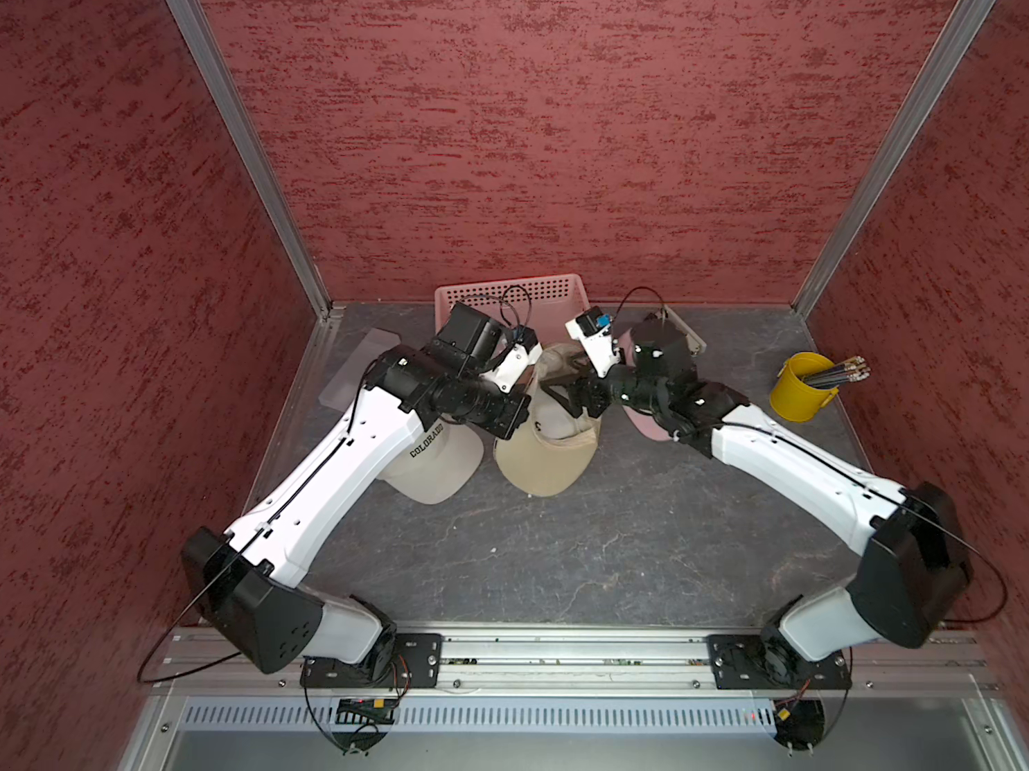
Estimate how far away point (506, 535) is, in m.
0.882
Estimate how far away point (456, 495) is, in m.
0.916
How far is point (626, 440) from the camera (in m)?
1.006
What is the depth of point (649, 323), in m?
0.649
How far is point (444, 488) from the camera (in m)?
0.920
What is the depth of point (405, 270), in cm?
119.3
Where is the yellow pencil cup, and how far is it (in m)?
(797, 400), 0.974 m
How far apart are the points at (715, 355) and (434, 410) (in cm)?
80.6
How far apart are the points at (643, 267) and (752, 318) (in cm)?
29.8
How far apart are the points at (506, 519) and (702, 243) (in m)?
0.730
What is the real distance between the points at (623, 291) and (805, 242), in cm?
41.9
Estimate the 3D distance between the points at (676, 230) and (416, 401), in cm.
81.3
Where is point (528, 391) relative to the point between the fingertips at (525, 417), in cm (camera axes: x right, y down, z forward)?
0.5, -3.9, -1.4
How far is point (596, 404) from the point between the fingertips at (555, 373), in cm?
10.7
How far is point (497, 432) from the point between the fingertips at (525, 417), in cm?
10.7
